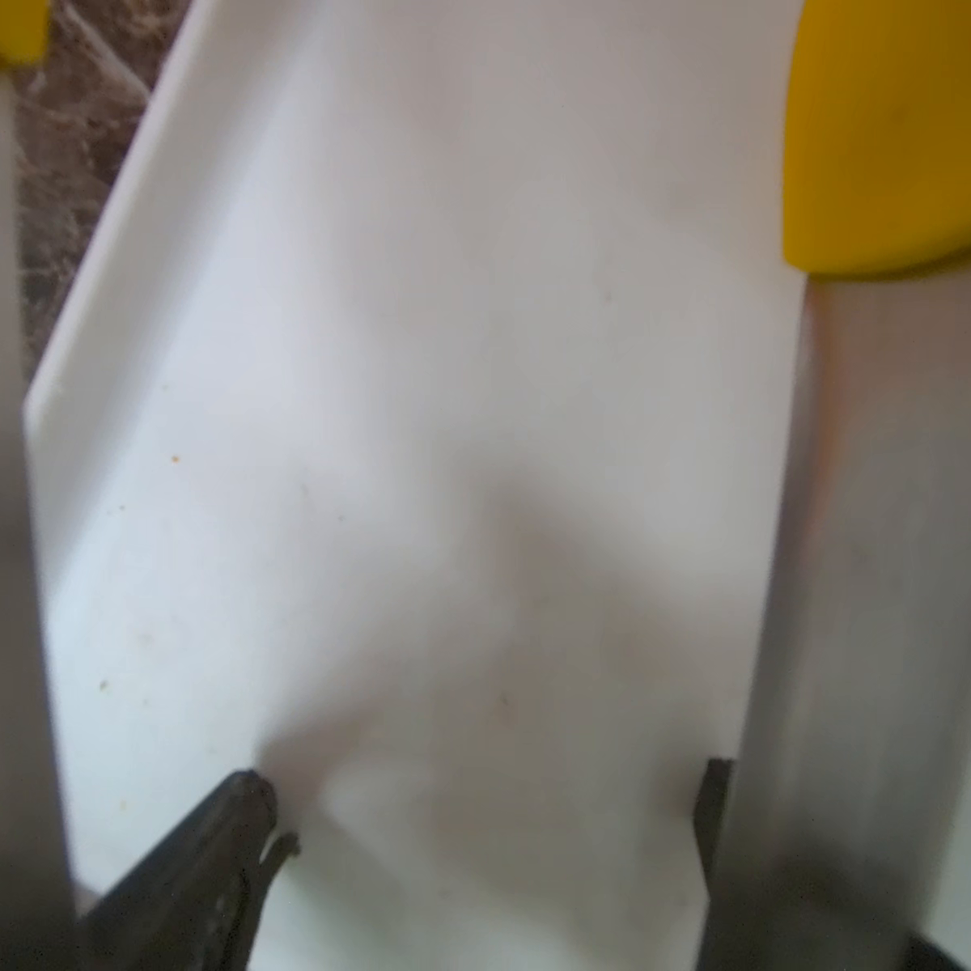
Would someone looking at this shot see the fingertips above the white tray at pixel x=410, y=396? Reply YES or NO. NO
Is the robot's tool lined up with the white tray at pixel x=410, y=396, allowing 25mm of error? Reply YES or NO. NO
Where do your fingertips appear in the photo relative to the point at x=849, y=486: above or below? below
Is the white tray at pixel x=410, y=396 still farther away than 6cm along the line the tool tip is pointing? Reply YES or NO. NO
